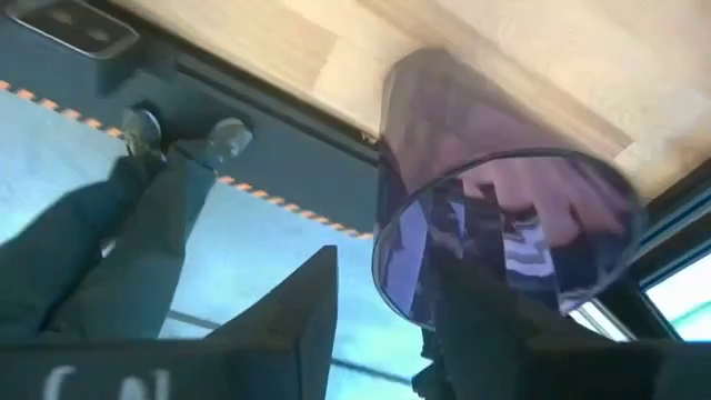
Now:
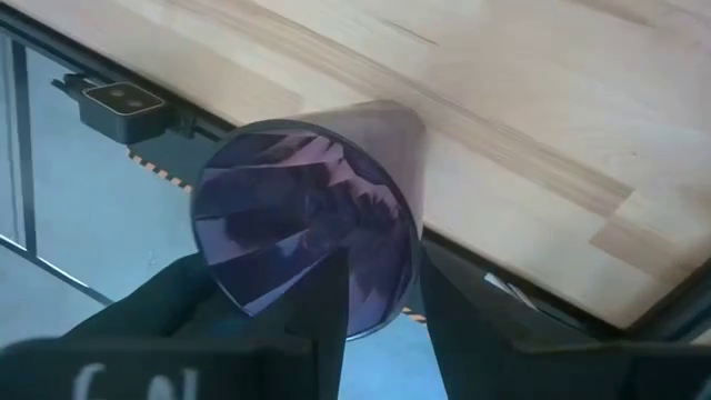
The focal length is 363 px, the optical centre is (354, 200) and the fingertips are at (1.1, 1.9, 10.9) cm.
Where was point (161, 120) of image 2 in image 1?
[131, 58]
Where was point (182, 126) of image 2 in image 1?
[159, 64]
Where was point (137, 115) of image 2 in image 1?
[113, 56]
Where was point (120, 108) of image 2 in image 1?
[85, 45]
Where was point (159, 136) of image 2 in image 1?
[128, 78]
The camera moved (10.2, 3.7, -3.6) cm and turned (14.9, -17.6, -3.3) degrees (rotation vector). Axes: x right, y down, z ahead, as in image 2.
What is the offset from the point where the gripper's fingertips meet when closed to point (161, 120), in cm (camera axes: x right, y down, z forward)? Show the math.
In image 1: (131, 58)
Lens distortion: small
Without the rotation = (131, 58) rotated by (-14.9, 17.6, 3.3) degrees = (277, 162)
Shift in x = 277 - 161 = 116 px
Pixels from centre = 277 - 354 = -77 px
Depth = (focal length * move right - pixels from centre * move ahead) / shift = (363 * 10.2 - (-77) * (-3.6)) / 116 = (3702.6 - 277.2) / 116 = 3425.4 / 116 = 29.5 cm
Right of the camera: about -15.8 cm
Down from the camera: about -6.6 cm
Offset = (right, down, depth) - fingertips = (-15.8, -6.6, 29.5) - (1.1, 1.9, 10.9) = (-16.9, -8.5, 18.6) cm
Between the fingers? no
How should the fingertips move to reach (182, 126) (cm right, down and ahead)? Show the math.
In image 1: (159, 64)
Lens distortion: small
Without the rotation = (159, 64) rotated by (-14.9, 17.6, 3.3) degrees = (297, 166)
Shift in x = 297 - 182 = 115 px
Pixels from centre = 297 - 354 = -57 px
Depth = (focal length * move right - pixels from centre * move ahead) / shift = (363 * 10.2 - (-57) * (-3.6)) / 115 = (3702.6 - 205.2) / 115 = 3497.4 / 115 = 30.4 cm
Right of the camera = (x - centre x) * depth / focal length = (182 - 354) * 30.4 / 363 = -14.4 cm
Down from the camera = (y - centre y) * depth / focal length = (126 - 200) * 30.4 / 363 = -6.2 cm
Offset = (right, down, depth) - fingertips = (-14.4, -6.2, 30.4) - (1.1, 1.9, 10.9) = (-15.5, -8.1, 19.5) cm
Between the fingers? no
